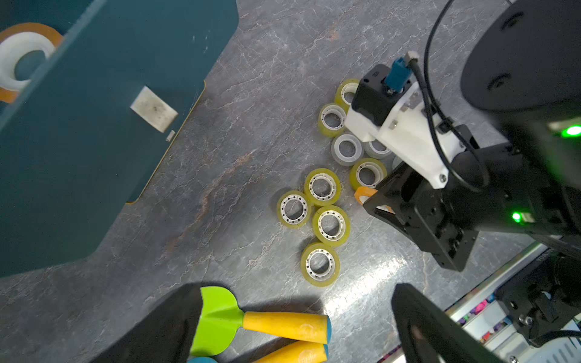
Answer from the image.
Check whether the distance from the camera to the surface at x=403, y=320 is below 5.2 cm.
no
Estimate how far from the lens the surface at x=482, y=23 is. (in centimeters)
Relative to the camera, the surface at x=482, y=23 sits at a depth of 34.8 cm.
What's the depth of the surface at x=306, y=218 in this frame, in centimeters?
The depth of the surface at x=306, y=218 is 26.4 cm.
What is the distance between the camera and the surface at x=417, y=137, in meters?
The camera is separated from the surface at x=417, y=137 by 0.145 m.
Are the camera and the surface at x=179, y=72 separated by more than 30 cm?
no
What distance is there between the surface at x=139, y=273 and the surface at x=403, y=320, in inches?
Taking depth into account, the surface at x=139, y=273 and the surface at x=403, y=320 are 12.1 in apart.
